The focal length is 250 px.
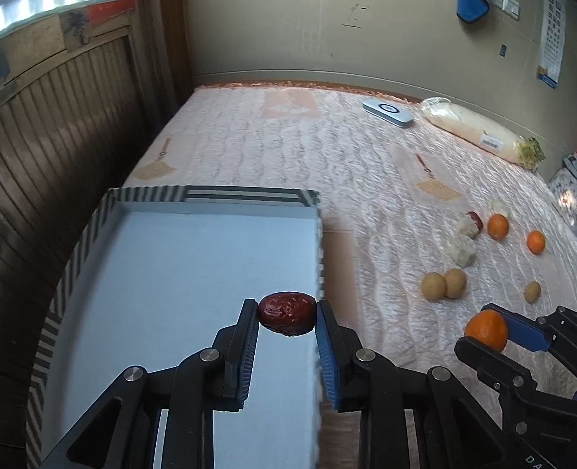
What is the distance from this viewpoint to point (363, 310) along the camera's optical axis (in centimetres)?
19.2

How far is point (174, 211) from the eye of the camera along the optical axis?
244 millimetres

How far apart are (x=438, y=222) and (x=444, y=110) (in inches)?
11.49

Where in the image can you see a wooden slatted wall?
[41,143]

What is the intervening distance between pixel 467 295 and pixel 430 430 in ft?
0.68

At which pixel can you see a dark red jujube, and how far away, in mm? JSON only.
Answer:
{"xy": [286, 313], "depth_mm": 107}

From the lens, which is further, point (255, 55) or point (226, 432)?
point (255, 55)

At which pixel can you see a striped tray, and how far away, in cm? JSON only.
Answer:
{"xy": [82, 242], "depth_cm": 18.2}

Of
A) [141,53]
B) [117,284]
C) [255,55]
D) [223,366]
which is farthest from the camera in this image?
[255,55]

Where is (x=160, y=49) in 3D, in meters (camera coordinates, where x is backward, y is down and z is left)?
(-0.454, -0.475, 0.317)

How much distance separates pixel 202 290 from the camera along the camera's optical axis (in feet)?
0.64

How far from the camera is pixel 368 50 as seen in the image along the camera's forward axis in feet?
1.87

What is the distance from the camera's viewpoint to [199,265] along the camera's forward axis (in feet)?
0.69

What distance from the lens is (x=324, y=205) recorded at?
263 mm

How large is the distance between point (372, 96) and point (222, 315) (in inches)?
21.53

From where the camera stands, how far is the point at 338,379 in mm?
69

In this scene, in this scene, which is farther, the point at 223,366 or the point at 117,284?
the point at 117,284

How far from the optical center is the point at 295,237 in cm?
23.3

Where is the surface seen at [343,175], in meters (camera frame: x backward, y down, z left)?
(-0.297, -0.071, -0.066)

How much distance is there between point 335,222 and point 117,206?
0.24 m
